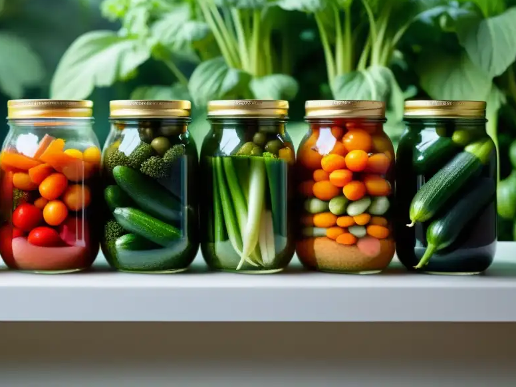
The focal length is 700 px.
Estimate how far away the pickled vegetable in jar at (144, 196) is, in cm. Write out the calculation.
Edges: (148, 99), (148, 273)
Physical span ≈ 19.3 cm
Apparent span = 273 − 99 = 174 px
Distance = focal length × physical span / apparent span = 700 × 19.3 / 174 = 77.6 cm
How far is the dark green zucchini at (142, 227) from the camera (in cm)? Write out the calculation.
Edges: (114, 210), (177, 240)
Physical span ≈ 7.6 cm
Apparent span = √((177 − 114)² + (240 − 210)²) = 70 px
Distance = focal length × physical span / apparent span = 700 × 7.6 / 70 = 76.0 cm
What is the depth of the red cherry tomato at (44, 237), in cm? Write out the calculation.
Edges: (27, 238), (60, 238)
Physical span ≈ 3.7 cm
Apparent span = 60 − 27 = 33 px
Distance = focal length × physical span / apparent span = 700 × 3.7 / 33 = 78.5 cm
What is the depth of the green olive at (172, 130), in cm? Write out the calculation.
Edges: (159, 130), (186, 130)
Physical span ≈ 3.1 cm
Apparent span = 186 − 159 = 27 px
Distance = focal length × physical span / apparent span = 700 × 3.1 / 27 = 80.4 cm
